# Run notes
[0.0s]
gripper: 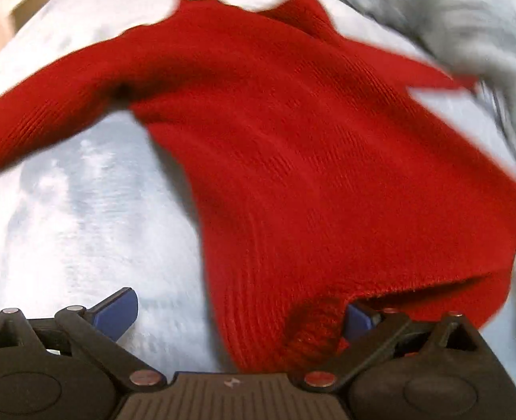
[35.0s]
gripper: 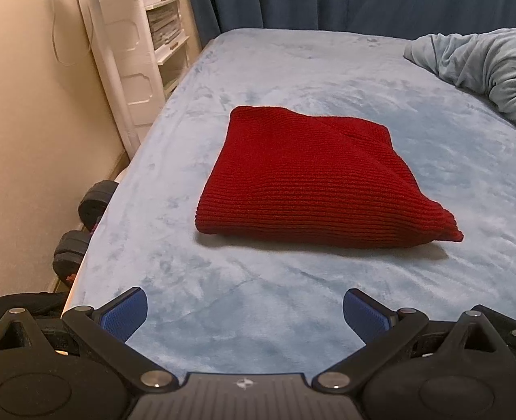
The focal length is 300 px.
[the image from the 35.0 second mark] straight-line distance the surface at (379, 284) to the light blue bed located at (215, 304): 19.7 cm
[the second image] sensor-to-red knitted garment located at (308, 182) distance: 34.9 cm
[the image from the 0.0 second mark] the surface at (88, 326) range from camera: 7.4 cm
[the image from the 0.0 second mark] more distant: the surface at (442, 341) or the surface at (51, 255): The surface at (51, 255)
